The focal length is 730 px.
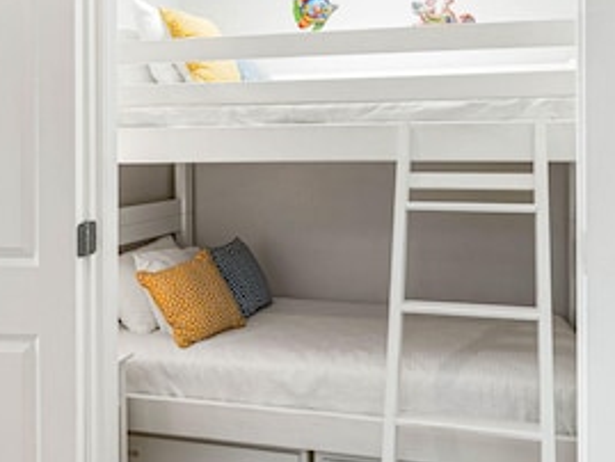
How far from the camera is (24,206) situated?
1951mm

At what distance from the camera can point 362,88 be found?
8.54 feet

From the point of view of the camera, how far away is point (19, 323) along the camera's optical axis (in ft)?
6.51

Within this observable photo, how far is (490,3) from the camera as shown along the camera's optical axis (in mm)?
3848

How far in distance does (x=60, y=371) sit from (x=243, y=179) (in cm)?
232

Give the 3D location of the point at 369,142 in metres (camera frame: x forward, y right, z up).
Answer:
(2.59, 0.22, 0.32)

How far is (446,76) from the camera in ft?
8.10

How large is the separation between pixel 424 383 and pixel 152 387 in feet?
3.52

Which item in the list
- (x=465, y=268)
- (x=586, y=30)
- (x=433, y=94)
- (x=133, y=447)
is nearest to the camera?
(x=586, y=30)

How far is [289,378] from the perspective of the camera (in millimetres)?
2765

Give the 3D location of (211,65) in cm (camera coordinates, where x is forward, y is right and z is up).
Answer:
(318, -42, 73)

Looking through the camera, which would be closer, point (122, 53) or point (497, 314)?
point (497, 314)

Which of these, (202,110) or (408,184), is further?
(202,110)

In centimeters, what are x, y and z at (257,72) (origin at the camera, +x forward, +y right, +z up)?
(371, -26, 82)

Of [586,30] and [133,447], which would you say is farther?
[133,447]

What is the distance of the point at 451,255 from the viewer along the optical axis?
389 centimetres

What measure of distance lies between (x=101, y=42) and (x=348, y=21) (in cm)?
231

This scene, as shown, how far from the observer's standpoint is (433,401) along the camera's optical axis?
8.46 ft

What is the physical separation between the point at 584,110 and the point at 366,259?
2.51 m

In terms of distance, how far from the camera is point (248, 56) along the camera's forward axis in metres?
2.62

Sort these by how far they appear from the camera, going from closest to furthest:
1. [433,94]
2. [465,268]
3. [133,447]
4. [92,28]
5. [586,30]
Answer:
[586,30]
[92,28]
[433,94]
[133,447]
[465,268]

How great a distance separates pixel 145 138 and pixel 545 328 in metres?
1.71

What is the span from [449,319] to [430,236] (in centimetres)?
67
